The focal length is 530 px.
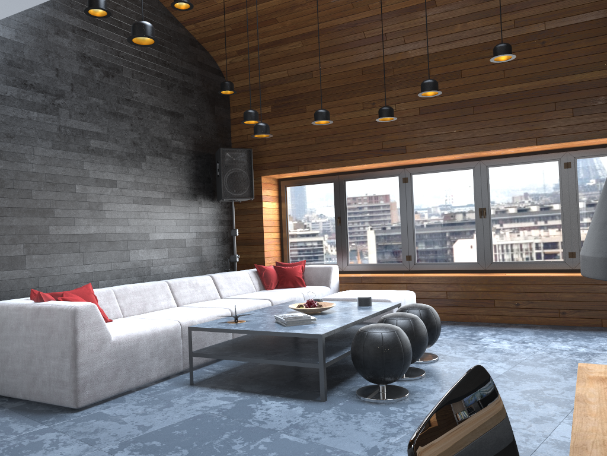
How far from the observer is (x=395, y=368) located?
10.8ft

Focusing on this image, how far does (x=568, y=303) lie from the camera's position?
5.61m

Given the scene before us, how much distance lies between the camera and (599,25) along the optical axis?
5.47 m

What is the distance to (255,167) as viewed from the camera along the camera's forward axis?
24.7ft

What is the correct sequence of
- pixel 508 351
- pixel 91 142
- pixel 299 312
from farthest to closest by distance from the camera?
pixel 91 142 → pixel 508 351 → pixel 299 312

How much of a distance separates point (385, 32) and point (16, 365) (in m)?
5.26

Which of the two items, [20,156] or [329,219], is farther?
[329,219]

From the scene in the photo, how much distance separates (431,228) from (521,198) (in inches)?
45.0

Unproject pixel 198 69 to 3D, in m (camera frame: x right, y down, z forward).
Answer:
(-1.43, -2.14, 7.15)

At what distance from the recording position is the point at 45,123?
5.10m

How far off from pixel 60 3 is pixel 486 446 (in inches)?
231

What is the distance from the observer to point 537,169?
6.19 meters

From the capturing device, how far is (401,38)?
6393mm

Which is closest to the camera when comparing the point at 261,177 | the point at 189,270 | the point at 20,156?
the point at 20,156

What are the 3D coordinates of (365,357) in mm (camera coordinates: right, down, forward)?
(392, 822, 3324)

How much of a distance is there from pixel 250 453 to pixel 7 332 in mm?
2151

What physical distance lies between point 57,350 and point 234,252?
380cm

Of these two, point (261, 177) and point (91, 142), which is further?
point (261, 177)

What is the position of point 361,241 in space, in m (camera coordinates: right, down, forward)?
(0.81, 0.21, 7.26)

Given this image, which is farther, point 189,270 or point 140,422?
point 189,270

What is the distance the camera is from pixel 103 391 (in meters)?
3.52

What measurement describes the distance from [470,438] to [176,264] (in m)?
6.13

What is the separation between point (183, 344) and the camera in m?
4.22
